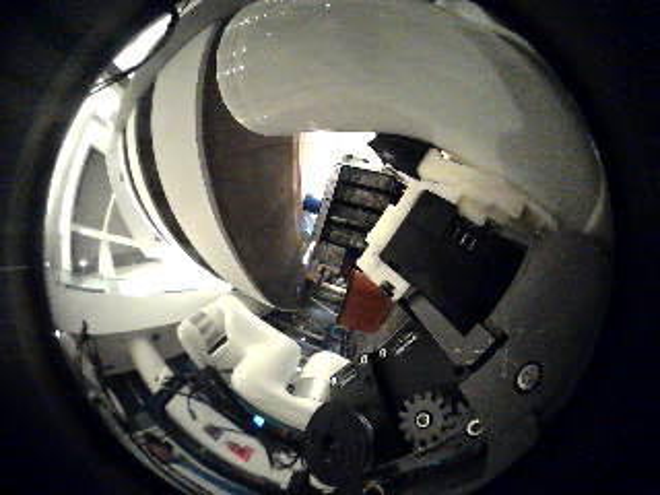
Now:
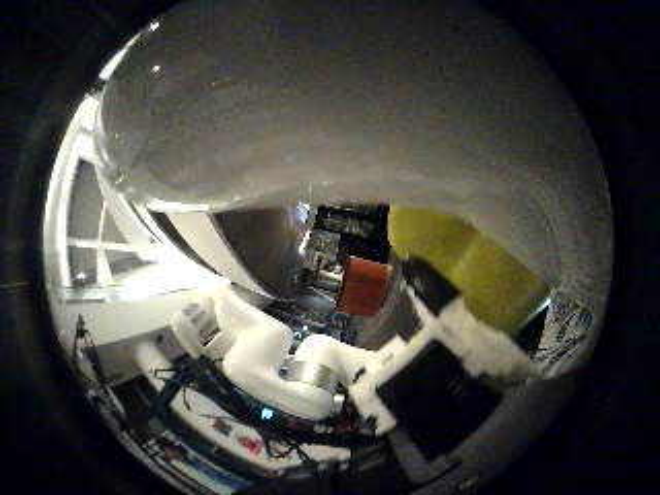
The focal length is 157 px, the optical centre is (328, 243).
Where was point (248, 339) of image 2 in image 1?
[258, 354]
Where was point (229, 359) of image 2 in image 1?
[238, 374]
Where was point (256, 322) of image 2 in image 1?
[266, 338]
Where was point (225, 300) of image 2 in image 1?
[235, 313]
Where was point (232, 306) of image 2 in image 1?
[241, 319]
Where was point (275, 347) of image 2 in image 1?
[285, 364]
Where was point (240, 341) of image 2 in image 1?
[249, 356]
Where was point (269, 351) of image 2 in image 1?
[278, 368]
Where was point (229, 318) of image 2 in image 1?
[238, 332]
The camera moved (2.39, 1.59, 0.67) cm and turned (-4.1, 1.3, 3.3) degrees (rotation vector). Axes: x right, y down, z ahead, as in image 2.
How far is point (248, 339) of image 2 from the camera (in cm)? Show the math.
Match in image 1: (258, 354)
Lens distortion: too large to triangulate
Depth by eye ≈ 23.6 cm
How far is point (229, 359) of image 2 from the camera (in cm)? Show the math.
Match in image 1: (238, 374)
Lens distortion: too large to triangulate
Depth by eye ≈ 19.2 cm
